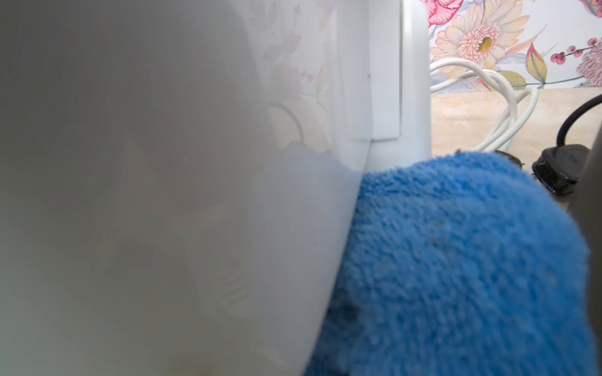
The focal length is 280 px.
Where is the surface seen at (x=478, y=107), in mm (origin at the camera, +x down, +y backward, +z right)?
(-115, -408, 273)

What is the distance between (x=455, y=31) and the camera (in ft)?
1.447

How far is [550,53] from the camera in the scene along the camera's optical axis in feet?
1.324

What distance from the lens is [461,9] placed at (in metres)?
0.422

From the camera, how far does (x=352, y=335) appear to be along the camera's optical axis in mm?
66

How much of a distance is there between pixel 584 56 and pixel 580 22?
48 mm

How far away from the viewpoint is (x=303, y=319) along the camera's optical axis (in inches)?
2.58

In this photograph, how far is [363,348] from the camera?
63mm

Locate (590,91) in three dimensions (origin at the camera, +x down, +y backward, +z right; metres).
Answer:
(-0.129, -0.370, 0.417)

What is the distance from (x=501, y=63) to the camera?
43.7 cm

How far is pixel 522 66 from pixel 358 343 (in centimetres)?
55.0

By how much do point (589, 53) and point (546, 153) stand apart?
30.5 centimetres

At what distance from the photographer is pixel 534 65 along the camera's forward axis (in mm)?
420
